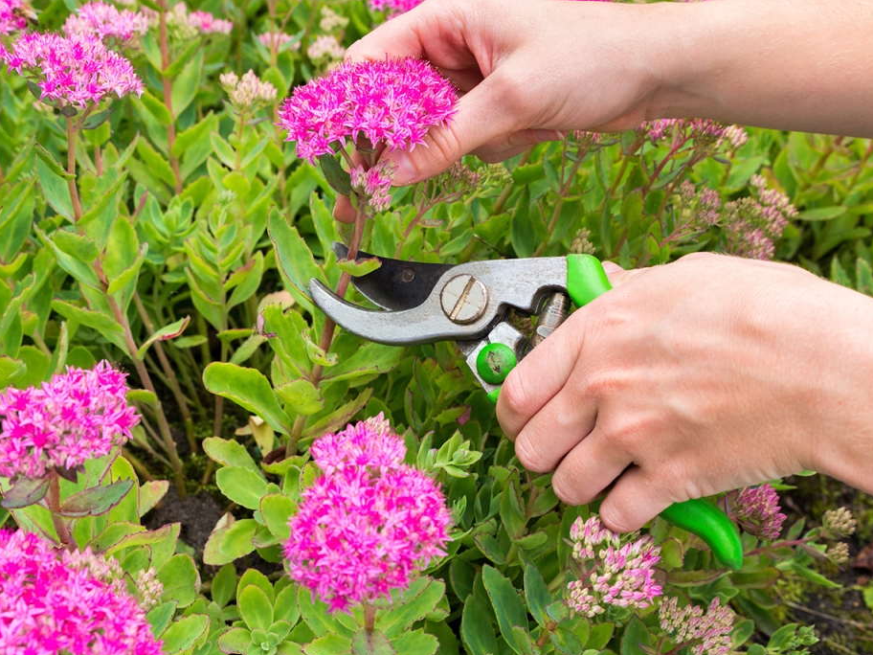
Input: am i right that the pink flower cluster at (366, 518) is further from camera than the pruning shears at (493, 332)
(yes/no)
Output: no
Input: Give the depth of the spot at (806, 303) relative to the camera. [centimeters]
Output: 41.9
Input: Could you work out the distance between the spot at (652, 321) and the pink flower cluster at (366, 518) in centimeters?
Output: 12.7
